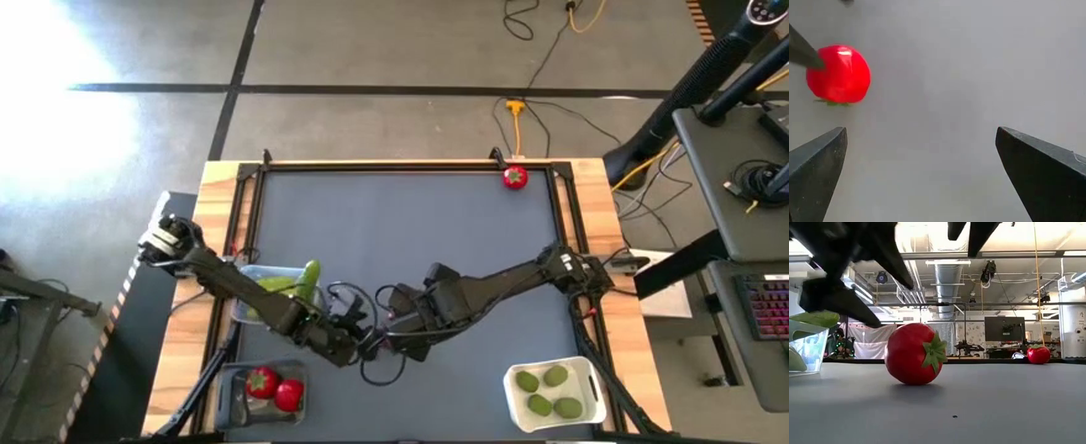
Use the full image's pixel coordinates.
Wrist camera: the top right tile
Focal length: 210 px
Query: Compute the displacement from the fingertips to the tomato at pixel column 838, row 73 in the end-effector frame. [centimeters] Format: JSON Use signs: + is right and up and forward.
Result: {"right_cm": -7.9, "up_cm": 1.0, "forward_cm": 10.8}
